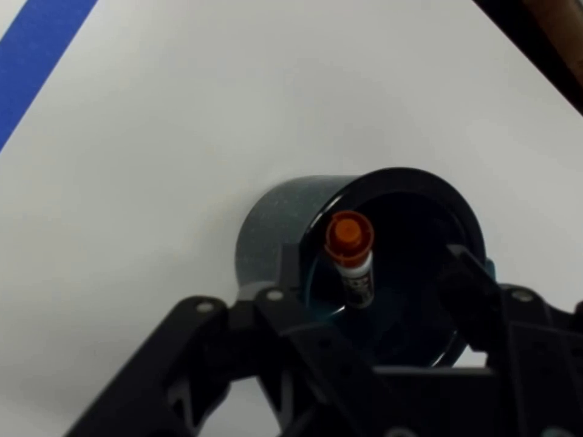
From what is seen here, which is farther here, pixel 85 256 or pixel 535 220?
pixel 535 220

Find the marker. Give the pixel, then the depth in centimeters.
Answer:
[350, 249], 16.0 centimeters

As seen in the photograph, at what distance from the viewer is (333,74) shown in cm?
26.9

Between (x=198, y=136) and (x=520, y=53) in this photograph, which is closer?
(x=198, y=136)

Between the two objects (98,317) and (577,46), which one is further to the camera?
(577,46)

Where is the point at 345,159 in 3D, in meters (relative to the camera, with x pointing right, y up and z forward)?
(0.034, 0.037, 0.279)

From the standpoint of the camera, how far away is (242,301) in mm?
128

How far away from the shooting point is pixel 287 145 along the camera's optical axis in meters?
0.263

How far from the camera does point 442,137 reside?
1.004ft

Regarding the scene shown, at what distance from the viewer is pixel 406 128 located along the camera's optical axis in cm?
29.4

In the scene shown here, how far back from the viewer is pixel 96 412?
0.269ft

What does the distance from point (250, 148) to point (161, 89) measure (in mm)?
57

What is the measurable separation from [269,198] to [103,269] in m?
0.095

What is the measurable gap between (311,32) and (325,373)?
0.732 feet

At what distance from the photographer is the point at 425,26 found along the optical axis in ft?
0.955

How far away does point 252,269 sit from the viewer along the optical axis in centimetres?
22.4

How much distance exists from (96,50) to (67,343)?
0.148 metres

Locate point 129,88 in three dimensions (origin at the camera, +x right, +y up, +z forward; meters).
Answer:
(-0.082, 0.066, 0.225)
